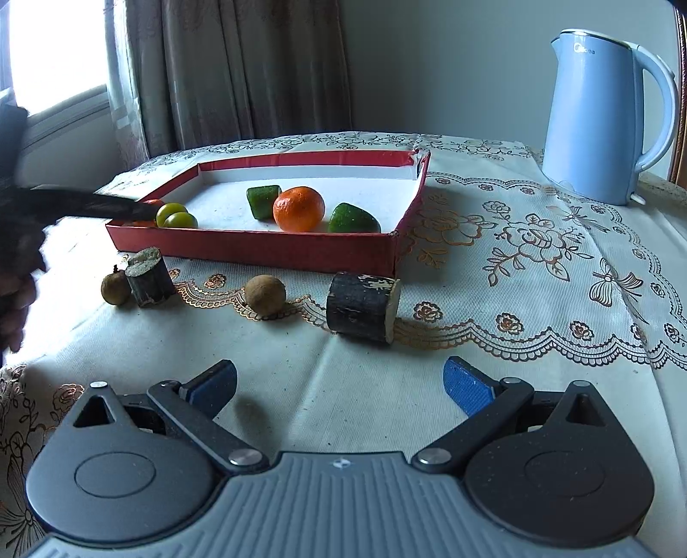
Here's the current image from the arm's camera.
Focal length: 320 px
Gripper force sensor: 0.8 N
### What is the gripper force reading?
The gripper force reading is 0.8 N.

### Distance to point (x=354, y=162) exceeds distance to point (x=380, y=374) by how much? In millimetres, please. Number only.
199

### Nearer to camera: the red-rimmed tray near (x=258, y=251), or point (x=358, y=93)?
red-rimmed tray near (x=258, y=251)

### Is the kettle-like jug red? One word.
No

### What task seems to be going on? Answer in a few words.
Sorting small objects into a tray

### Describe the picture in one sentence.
A robot gripper faces a table with a patterned cloth, where a shallow red-and-white box holds fruit and vegetable-like items, with small round and log-like objects in front, a light blue jug to the right, and another dark gripper at the left.

